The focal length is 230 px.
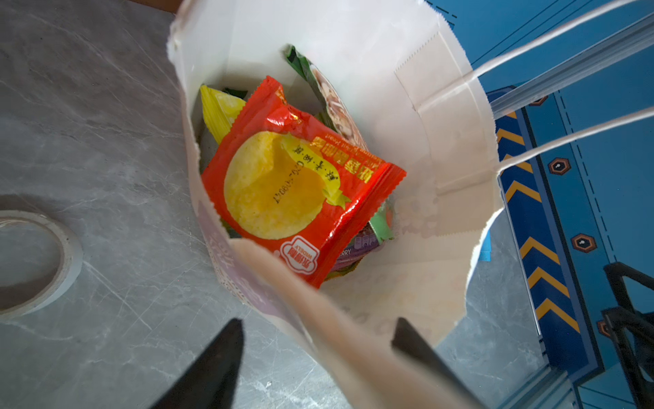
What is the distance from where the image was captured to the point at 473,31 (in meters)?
0.451

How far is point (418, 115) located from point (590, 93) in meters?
0.722

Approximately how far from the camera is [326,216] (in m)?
0.137

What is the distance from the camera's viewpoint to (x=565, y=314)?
0.634 m

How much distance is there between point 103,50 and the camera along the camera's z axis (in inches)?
11.57

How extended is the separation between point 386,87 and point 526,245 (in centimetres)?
77.9

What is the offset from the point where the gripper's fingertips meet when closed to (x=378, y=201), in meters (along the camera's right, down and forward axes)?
(0.035, -0.050, 0.049)

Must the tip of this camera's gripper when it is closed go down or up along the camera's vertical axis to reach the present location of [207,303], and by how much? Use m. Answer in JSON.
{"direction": "down", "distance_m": 0.070}

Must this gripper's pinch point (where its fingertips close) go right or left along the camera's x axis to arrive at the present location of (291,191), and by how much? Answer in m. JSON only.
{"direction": "left", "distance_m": 0.019}

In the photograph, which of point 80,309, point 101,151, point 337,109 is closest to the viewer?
point 337,109

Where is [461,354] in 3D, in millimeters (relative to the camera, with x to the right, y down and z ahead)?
(281, 293, 465)

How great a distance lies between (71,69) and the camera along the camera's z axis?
0.275m

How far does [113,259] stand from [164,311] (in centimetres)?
7.8

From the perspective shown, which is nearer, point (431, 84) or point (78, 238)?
point (431, 84)

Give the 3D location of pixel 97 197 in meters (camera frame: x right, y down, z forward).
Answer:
(-0.259, -0.004, 0.262)

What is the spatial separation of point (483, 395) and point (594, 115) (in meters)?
0.692

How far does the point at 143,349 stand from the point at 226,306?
0.090 metres

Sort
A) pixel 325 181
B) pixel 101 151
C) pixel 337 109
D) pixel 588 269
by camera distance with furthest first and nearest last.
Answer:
pixel 588 269, pixel 101 151, pixel 337 109, pixel 325 181

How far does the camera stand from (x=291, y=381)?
0.312m

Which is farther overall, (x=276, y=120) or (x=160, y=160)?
(x=160, y=160)

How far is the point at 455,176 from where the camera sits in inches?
7.83

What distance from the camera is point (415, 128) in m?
0.226

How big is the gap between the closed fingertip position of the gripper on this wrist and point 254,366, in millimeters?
268

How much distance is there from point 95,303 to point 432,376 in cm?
33.2

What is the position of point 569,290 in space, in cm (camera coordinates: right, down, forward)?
(67.6, 23.0, 62.7)

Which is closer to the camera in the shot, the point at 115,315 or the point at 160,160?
the point at 115,315

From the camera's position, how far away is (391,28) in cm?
17.6
